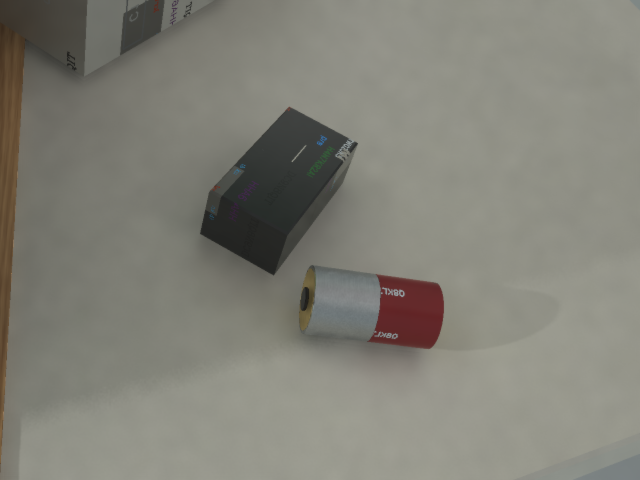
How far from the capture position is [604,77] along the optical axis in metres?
0.484

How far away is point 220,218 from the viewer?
12.20 inches

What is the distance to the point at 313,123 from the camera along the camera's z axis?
0.344m

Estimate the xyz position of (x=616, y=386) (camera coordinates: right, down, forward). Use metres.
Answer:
(0.122, 0.060, 0.326)

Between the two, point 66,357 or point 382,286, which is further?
point 382,286

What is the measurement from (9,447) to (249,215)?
0.115 meters

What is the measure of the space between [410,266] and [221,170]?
0.304 ft

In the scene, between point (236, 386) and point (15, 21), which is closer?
point (236, 386)

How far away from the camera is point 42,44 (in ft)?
1.193

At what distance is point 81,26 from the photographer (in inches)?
13.50

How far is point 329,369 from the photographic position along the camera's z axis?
296mm

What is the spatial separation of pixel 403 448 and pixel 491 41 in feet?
0.935

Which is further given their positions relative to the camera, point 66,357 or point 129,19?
point 129,19

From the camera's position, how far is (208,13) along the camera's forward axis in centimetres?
42.3

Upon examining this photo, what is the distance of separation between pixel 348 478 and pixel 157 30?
240 millimetres

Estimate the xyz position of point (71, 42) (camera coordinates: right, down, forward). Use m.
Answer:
(-0.110, -0.088, 0.352)

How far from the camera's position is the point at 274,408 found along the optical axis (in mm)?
279
